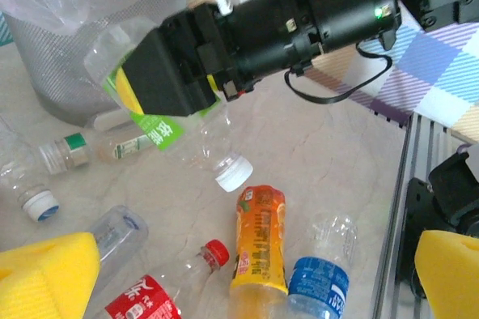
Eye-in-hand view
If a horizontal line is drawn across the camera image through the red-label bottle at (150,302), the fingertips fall above it.
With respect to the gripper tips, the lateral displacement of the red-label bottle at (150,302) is 9.4 centimetres left.
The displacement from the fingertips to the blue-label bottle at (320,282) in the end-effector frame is 6.9 centimetres right, 22.0 centimetres down and 16.1 centimetres forward.
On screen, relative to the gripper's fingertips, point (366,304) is lower.
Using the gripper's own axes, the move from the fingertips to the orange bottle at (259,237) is 0.5 centimetres right, 19.3 centimetres down and 19.8 centimetres forward.
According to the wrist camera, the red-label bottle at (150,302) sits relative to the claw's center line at 19.3 centimetres down.
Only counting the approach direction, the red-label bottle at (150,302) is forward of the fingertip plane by 11.9 centimetres.
